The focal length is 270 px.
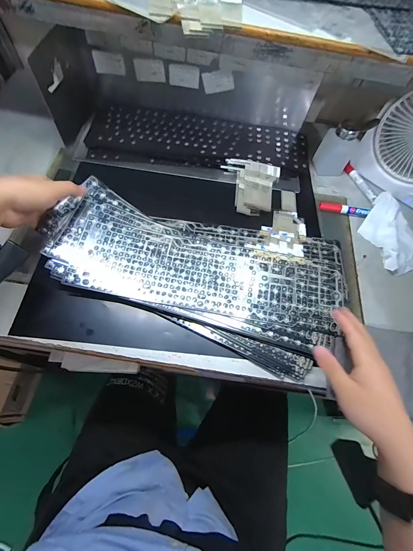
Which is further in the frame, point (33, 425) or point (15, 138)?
point (33, 425)

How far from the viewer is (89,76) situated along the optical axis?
1.824 ft

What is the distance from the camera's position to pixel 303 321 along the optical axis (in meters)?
0.41

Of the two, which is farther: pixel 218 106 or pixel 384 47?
pixel 218 106

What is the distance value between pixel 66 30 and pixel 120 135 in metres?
0.18

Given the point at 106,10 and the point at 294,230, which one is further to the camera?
the point at 294,230

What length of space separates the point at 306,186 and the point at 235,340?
1.226 feet

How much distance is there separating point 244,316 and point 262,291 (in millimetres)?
53

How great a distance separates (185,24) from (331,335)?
0.45 metres

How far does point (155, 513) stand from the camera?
0.39 meters

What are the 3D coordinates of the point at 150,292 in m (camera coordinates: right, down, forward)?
(-0.084, 0.025, 0.409)

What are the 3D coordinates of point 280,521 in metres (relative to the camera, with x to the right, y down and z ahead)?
(0.139, 0.464, 0.510)

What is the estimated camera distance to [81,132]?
56.9 cm

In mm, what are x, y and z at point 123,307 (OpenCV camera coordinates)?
(-127, 49, 413)

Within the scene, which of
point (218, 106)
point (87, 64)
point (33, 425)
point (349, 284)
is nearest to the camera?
point (349, 284)

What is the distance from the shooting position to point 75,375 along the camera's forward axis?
4.188 ft

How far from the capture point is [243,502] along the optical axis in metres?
0.51

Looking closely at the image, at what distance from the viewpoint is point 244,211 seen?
50.8cm

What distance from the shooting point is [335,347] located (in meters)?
0.40

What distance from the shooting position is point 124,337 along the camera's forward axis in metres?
0.40

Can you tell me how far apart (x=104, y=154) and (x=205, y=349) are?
1.451 feet

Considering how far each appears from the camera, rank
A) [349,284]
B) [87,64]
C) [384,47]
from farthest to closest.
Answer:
[87,64], [349,284], [384,47]

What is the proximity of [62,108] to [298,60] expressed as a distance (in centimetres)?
41.3
